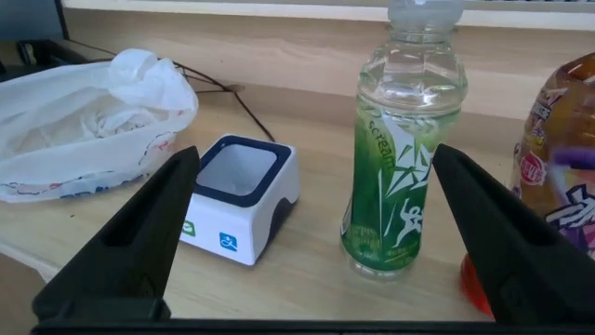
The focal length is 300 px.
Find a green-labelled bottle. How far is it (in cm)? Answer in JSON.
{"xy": [401, 148], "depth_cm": 18.2}
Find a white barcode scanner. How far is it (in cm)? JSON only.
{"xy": [240, 194], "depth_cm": 26.7}
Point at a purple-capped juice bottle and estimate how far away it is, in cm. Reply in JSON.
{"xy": [560, 177], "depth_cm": 15.6}
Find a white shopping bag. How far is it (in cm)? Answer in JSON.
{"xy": [88, 121], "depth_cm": 49.7}
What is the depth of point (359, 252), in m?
0.247
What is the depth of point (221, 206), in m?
0.256
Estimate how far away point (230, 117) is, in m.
0.535
